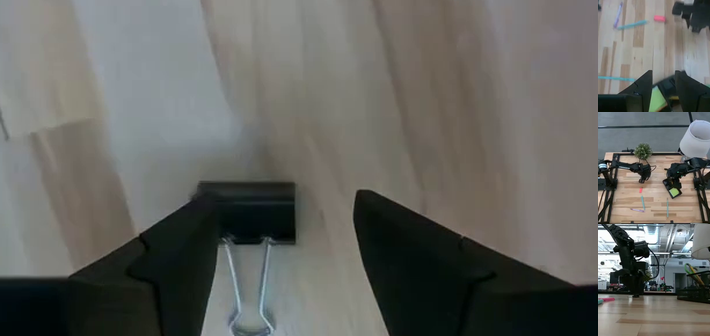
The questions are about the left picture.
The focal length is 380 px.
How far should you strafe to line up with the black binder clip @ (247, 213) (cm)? left by 1.3 cm
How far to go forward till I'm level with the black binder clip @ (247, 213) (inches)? 0.3 in
